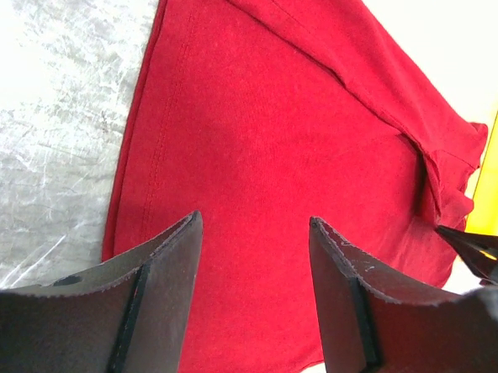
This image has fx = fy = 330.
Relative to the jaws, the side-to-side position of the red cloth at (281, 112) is 15 millimetres right.
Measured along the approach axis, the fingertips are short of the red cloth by 148 millimetres.
